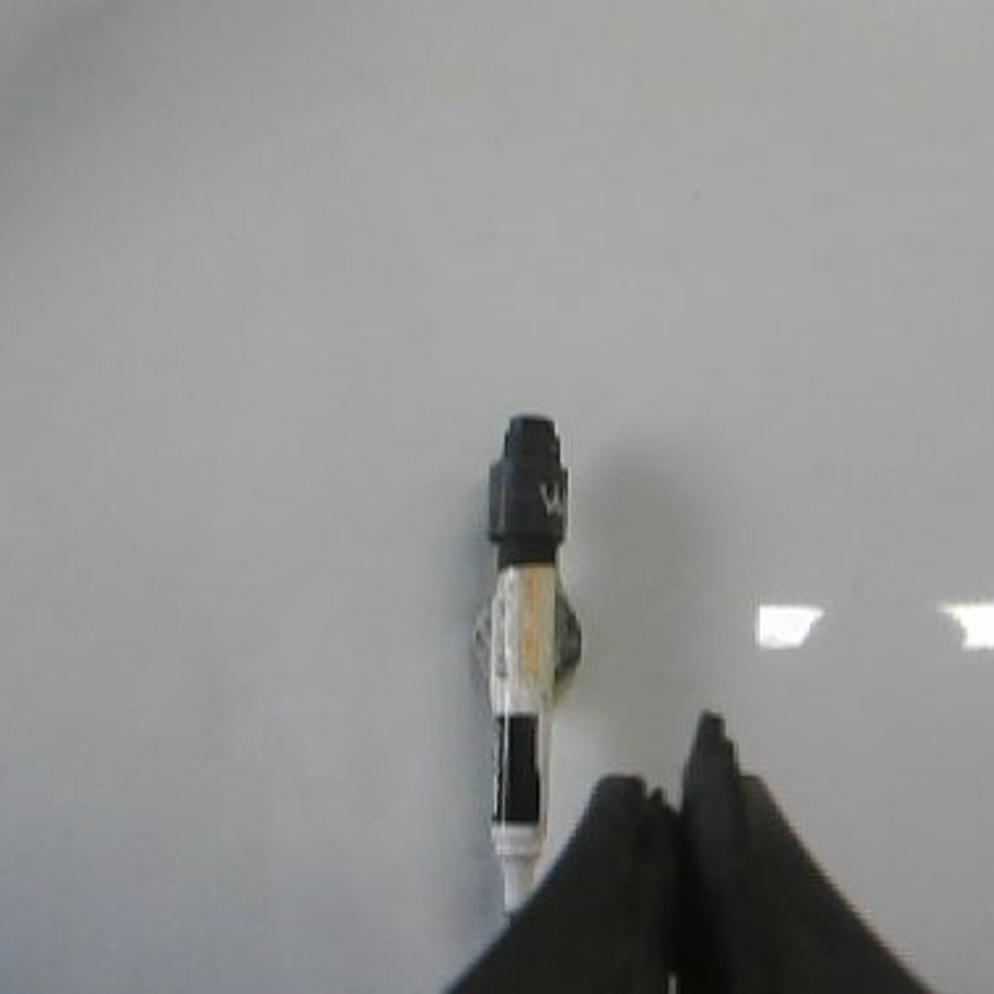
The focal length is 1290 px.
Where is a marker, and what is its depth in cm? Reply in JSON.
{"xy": [529, 642], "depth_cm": 34.1}
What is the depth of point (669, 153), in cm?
39.3
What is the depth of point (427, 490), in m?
0.376
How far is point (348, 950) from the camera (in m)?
0.358
